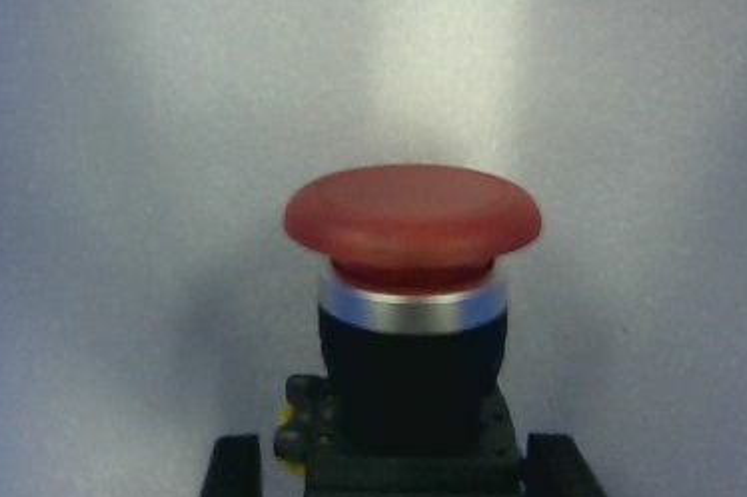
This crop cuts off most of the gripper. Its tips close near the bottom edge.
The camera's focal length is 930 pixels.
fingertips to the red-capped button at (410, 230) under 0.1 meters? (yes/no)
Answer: Yes.
